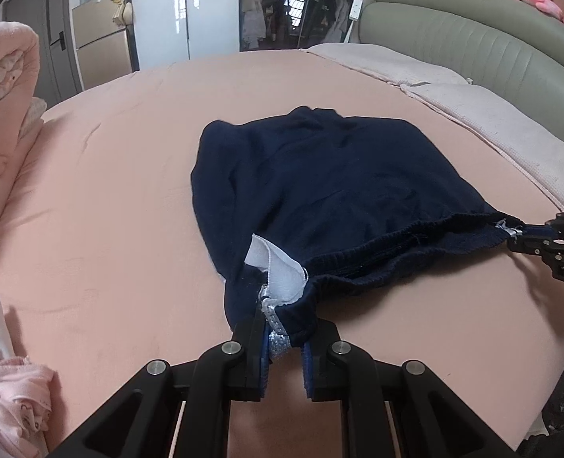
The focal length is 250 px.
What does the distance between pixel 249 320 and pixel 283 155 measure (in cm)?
17.3

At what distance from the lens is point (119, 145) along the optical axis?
29.8 cm

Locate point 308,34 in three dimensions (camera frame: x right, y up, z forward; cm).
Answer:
(20.9, 158.1, 151.4)

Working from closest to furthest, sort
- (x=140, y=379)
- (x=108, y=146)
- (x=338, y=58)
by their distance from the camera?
(x=140, y=379)
(x=108, y=146)
(x=338, y=58)

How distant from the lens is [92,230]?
18.3 centimetres

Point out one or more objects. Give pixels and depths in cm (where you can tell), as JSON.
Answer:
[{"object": "white inner pocket", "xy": [276, 267]}, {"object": "pink bed sheet", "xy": [109, 211], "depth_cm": 20.0}, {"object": "green padded headboard", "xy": [486, 44]}]

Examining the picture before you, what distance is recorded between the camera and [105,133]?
34.1cm

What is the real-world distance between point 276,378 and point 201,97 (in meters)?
0.482

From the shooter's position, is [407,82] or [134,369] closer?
[134,369]

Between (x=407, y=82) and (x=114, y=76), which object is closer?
(x=407, y=82)

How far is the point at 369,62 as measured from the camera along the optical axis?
654mm

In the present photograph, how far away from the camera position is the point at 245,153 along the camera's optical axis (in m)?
0.220

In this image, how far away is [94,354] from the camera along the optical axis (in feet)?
0.357

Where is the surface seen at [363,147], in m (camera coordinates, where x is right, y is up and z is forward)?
(0.085, 0.086, 0.236)

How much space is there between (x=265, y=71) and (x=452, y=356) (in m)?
0.703

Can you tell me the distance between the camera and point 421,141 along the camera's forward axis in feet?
0.849

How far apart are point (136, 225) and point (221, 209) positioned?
0.273 feet

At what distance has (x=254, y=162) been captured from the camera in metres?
0.215
